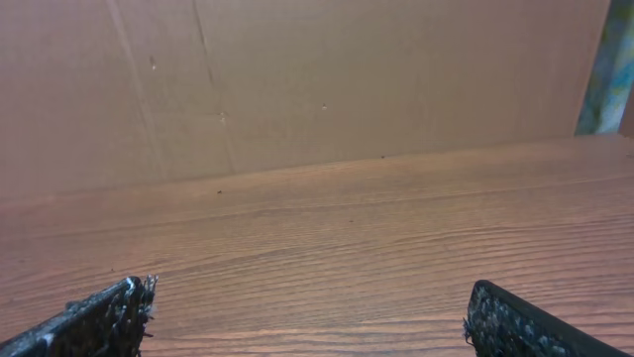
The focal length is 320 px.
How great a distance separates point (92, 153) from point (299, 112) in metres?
0.426

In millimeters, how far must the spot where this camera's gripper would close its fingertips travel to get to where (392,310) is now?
244

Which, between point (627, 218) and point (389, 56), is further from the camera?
point (389, 56)

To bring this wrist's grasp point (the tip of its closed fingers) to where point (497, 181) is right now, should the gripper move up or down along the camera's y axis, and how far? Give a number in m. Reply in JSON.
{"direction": "up", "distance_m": 0.027}

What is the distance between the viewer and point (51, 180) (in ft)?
2.189

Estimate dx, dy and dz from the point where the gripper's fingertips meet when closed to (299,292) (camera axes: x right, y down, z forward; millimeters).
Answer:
(-15, 88, 248)

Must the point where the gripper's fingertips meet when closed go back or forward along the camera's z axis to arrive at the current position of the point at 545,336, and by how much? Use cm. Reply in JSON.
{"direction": "back", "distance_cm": 3.0}

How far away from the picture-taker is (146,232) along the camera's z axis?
0.493 m

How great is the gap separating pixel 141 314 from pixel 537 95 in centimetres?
70.8

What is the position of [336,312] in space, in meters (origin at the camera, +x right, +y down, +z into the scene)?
(0.022, 0.132, 0.313)

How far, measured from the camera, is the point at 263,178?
617 millimetres

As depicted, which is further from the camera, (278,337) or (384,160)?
(384,160)

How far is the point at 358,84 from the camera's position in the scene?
586mm

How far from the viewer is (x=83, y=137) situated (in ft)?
2.059

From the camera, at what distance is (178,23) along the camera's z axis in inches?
21.37

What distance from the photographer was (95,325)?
0.238 ft

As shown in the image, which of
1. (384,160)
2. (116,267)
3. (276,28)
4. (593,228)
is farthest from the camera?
(384,160)

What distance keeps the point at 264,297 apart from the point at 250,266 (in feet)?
0.190

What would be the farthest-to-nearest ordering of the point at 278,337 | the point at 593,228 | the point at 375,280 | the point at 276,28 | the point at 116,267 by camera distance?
the point at 276,28 > the point at 116,267 > the point at 593,228 > the point at 375,280 > the point at 278,337

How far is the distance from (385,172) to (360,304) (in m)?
0.302

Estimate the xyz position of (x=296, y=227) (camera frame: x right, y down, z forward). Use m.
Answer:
(-0.025, 0.071, 0.454)

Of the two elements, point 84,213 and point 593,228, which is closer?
point 593,228

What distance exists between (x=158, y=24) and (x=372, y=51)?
1.214 feet

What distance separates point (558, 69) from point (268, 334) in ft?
2.132

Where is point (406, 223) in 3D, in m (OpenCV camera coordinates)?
(0.123, 0.062, 0.428)

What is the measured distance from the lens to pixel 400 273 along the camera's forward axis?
0.350 meters

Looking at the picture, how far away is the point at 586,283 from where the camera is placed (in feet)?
1.002
